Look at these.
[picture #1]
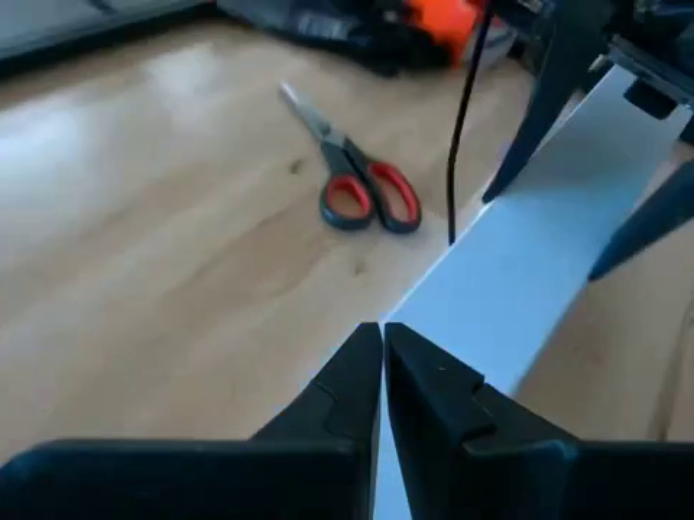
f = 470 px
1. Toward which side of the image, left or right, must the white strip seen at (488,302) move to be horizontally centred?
Left.
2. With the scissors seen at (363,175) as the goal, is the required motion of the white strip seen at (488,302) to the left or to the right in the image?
Left.
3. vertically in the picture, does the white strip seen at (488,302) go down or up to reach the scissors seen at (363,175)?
Up.
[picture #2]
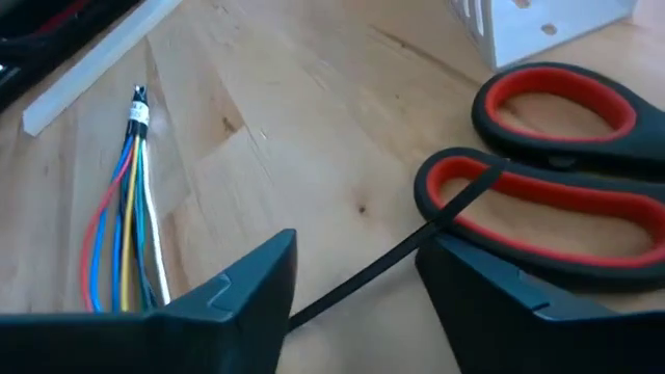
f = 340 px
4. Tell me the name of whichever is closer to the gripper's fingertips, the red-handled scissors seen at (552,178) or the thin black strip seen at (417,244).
The thin black strip.
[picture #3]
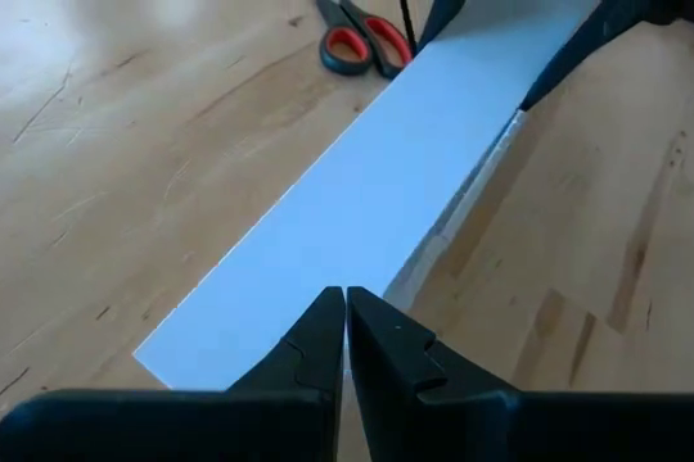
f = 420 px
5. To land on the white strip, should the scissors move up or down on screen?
Down.
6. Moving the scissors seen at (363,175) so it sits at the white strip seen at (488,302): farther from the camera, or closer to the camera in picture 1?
Closer.
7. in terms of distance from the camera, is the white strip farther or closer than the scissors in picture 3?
Closer.
